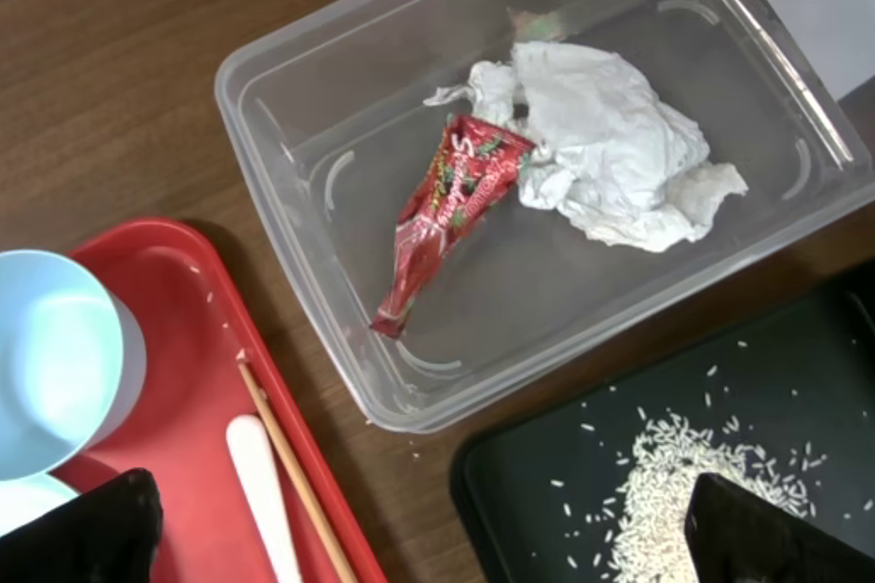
* **forward gripper travel left to the black tray seen at (x=860, y=350):** 20.0 cm.
* **the thin wooden chopstick seen at (x=298, y=476) left-right offset from the gripper axis:** 7.0 cm left.
* **the black tray seen at (x=860, y=350) L/R of the jaws:** Right.
* **TCP correction for the red wrapper seen at (x=471, y=177):** 2.6 cm right / 0.2 cm up.
* **TCP to the red wrapper seen at (x=471, y=177) along tool axis:** 24.4 cm.
